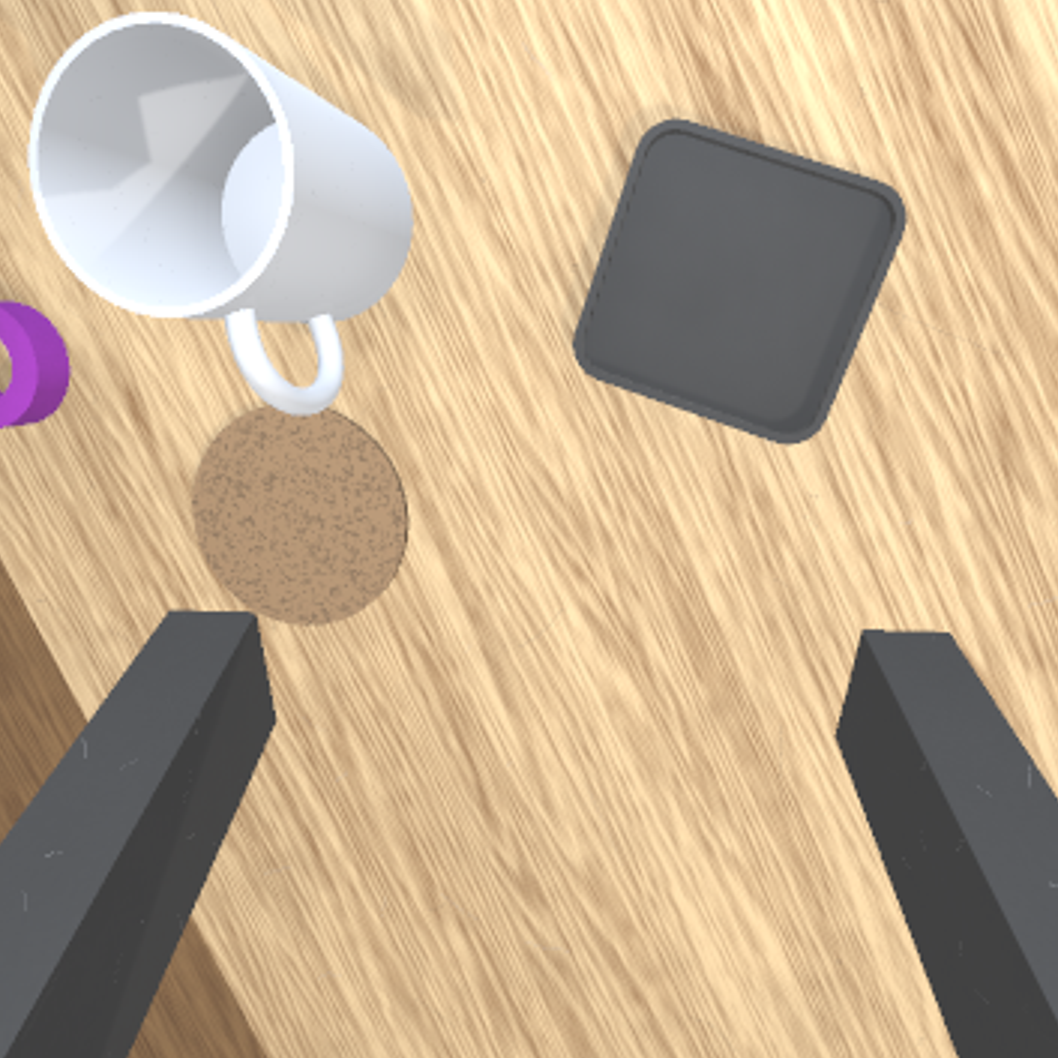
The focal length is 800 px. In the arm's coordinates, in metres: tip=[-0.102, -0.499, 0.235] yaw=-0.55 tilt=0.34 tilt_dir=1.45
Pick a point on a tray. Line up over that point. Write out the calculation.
Tray: pixel (735, 280)
Spot straight below the gripper: (636, 470)
Error right in the image ≈ 0.036 m
Error up in the image ≈ 0.077 m
Image right, in the arm's axes = (cos(yaw), sin(yaw)) = (cos(-0.55), sin(-0.55)) = (0.853, -0.523)
Image up, in the arm's axes = (-sin(yaw), cos(yaw)) = (0.523, 0.853)
Move = error right × image right + error up × image up = 0.036 × (0.853, -0.523) + 0.077 × (0.523, 0.853) = (0.071, 0.047) m
New position = tip + move = (-0.102, -0.499) + (0.071, 0.047) = (-0.031, -0.452) m
Length of the move = √(0.071² + 0.047²) = 0.085 m
Lined up to begin with (within 0.02 m)? 0.085 ≥ 0.02, so no
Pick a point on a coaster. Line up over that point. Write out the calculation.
Coaster: pixel (301, 514)
Spot straight below the gripper: (636, 470)
Error right in the image ≈ -0.148 m
Error up in the image ≈ -0.027 m
Image right, in the arm's axes = (cos(yaw), sin(yaw)) = (cos(-0.55), sin(-0.55)) = (0.853, -0.523)
Image up, in the arm's axes = (-sin(yaw), cos(yaw)) = (0.523, 0.853)
Move = error right × image right + error up × image up = -0.148 × (0.853, -0.523) + (-0.027) × (0.523, 0.853) = (-0.140, 0.054) m
New position = tip + move = (-0.102, -0.499) + (-0.140, 0.054) = (-0.242, -0.445) m
Length of the move = √((-0.140)² + 0.054²) = 0.150 m
Lined up to begin with (within 0.02 m)? 0.150 ≥ 0.02, so no
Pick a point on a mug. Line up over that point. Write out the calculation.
Mug: pixel (205, 187)
Spot straight below the gripper: (636, 470)
Error right in the image ≈ -0.178 m
Error up in the image ≈ 0.110 m
Image right, in the arm's axes = (cos(yaw), sin(yaw)) = (cos(-0.55), sin(-0.55)) = (0.853, -0.523)
Image up, in the arm's axes = (-sin(yaw), cos(yaw)) = (0.523, 0.853)
Move = error right × image right + error up × image up = -0.178 × (0.853, -0.523) + 0.110 × (0.523, 0.853) = (-0.094, 0.187) m
New position = tip + move = (-0.102, -0.499) + (-0.094, 0.187) = (-0.196, -0.312) m
Length of the move = √((-0.094)² + 0.187²) = 0.209 m
Lined up to begin with (within 0.02 m)? 0.209 ≥ 0.02, so no
